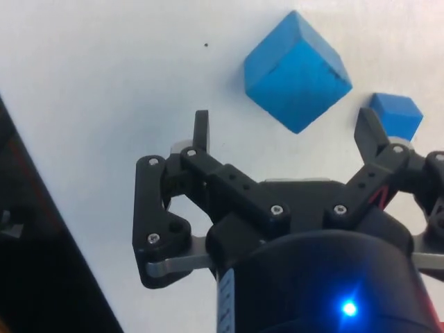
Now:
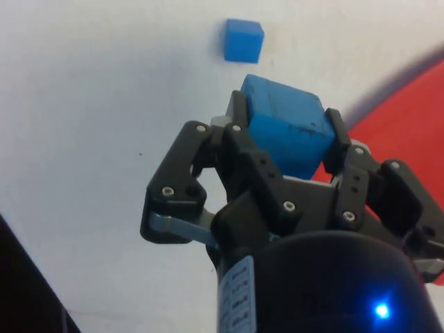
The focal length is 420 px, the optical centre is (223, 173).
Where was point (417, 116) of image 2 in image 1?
out of view
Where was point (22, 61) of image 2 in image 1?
[144, 129]
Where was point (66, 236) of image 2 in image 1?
[155, 293]
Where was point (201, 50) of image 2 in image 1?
[337, 123]
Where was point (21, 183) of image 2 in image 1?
[120, 242]
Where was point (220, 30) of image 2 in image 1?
[363, 104]
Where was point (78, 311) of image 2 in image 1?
out of view
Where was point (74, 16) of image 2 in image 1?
[206, 88]
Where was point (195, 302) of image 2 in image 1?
out of view
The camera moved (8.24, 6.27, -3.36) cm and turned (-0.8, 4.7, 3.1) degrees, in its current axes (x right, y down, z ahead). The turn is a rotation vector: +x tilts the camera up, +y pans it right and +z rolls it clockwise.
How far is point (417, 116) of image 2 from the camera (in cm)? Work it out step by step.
In image 1: out of view, so can't triangulate
Depth by eye: about 45.2 cm
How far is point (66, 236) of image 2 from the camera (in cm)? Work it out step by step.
In image 1: (155, 293)
Lens distortion: small
Corrected for the turn = (155, 293) rotated by (0.8, -4.7, -3.1) degrees = (126, 293)
Parallax in x = 126 - 66 = 60 px
Pixels from centre = 126 - 223 = -97 px
Depth = (focal length * move right - pixels from centre * move ahead) / parallax = (420 * 8.24 - (-97) * (-3.36)) / 60 = (3460.8 - 325.92) / 60 = 3134.88 / 60 = 52.2 cm
